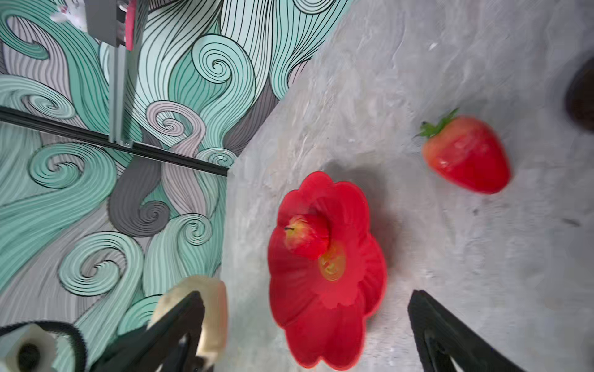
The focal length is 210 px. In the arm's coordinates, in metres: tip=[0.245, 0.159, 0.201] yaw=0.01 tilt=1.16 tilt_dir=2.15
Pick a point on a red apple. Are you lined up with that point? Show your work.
Red apple: at (306, 230)
Where the gripper would land if lowered straight down: (456, 289)
Gap right in the picture ≈ -0.162 m
Gap up in the picture ≈ 0.075 m
Picture right, in the arm's axes = (cos(yaw), sin(yaw)) = (cos(0.01), sin(0.01)) = (1.000, 0.010)
Picture up, in the arm's axes = (-sin(yaw), cos(yaw)) = (-0.010, 1.000)
Move = gap right × picture right + gap up × picture up = -0.162 × (1.000, 0.010) + 0.075 × (-0.010, 1.000) = (-0.163, 0.073) m
Goal = tip + move = (0.245, 0.159) + (-0.163, 0.073) = (0.082, 0.232) m
Length of the move = √((-0.163)² + 0.073²) = 0.179 m
Lined up (within 0.02 m)? 0.179 ≥ 0.02, so no
